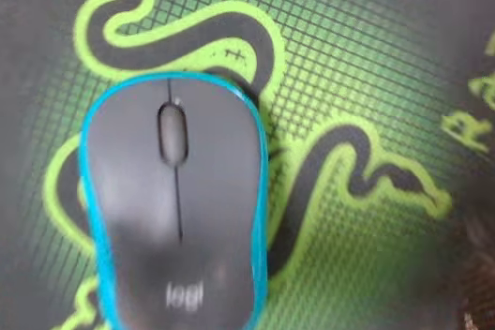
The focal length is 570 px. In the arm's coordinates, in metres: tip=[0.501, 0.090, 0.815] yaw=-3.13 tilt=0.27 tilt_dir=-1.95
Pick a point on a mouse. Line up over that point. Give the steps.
Mouse: pixel (175, 212)
Where the gripper would land: (198, 247)
Gap right in the picture ≈ -0.006 m
Gap up in the picture ≈ 0.011 m
Picture right, in the arm's axes = (cos(yaw), sin(yaw)) = (cos(-3.13), sin(-3.13)) = (-1.000, -0.012)
Picture up, in the arm's axes = (-sin(yaw), cos(yaw)) = (0.012, -1.000)
Move = gap right * picture right + gap up * picture up = -0.006 * (-1.000, -0.012) + 0.011 * (0.012, -1.000) = (0.006, -0.011) m
New position = tip + move = (0.501, 0.090) + (0.006, -0.011) = (0.507, 0.079) m
Length of the move = sqrt(0.006^2 + (-0.011)^2) = 0.013 m
Lined up to begin with (within 0.02 m)? 0.013 < 0.02, so yes
